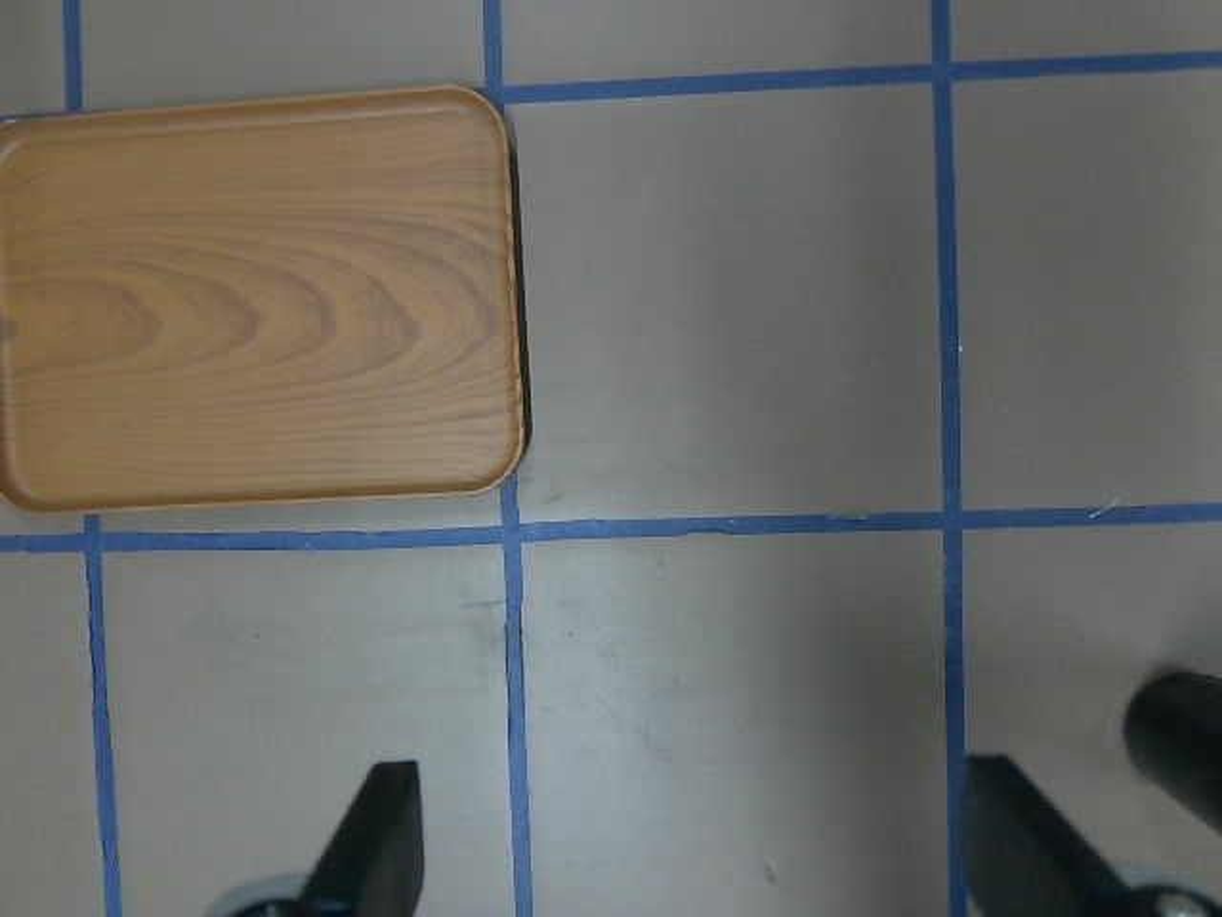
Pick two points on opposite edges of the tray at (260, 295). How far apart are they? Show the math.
Actual size ≈ 21.9 cm
Opposite edges: (246, 104), (264, 499)
Size in the image = √((264 − 246)² + (499 − 104)²) = 395 px
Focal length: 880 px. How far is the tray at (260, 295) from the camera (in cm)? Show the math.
Depth = focal length × actual size / size in the image = 880 × 21.9 / 395 = 48.8 cm
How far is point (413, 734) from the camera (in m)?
0.499
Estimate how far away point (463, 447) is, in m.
0.488
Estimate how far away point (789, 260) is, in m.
0.480
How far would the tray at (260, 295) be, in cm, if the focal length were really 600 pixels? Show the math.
Depth = focal length × actual size / size in the image = 600 × 21.9 / 395 = 33.3 cm
